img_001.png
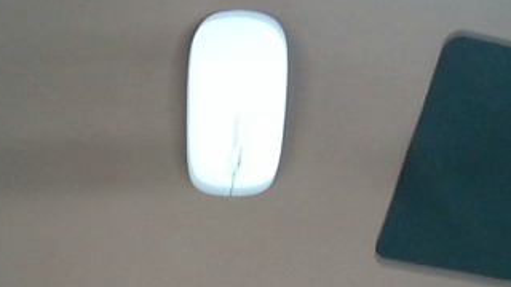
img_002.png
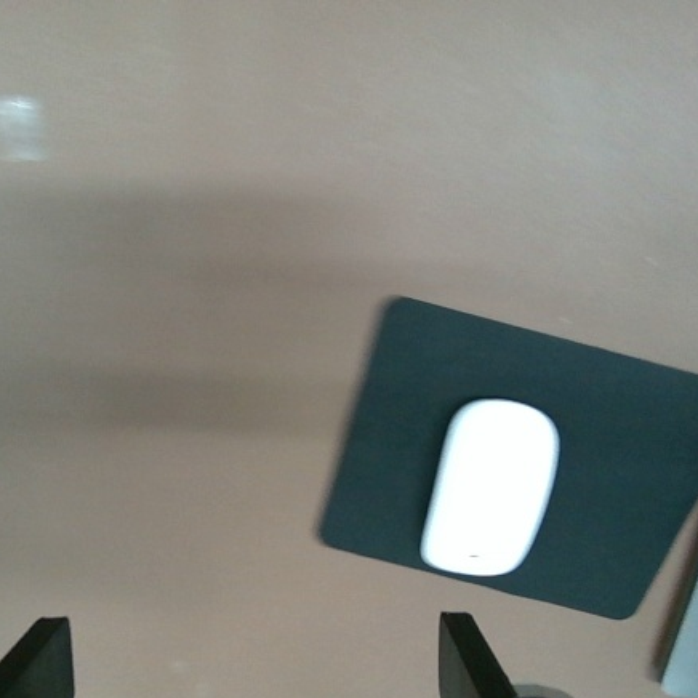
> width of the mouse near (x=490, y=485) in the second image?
About 6.5 centimeters.
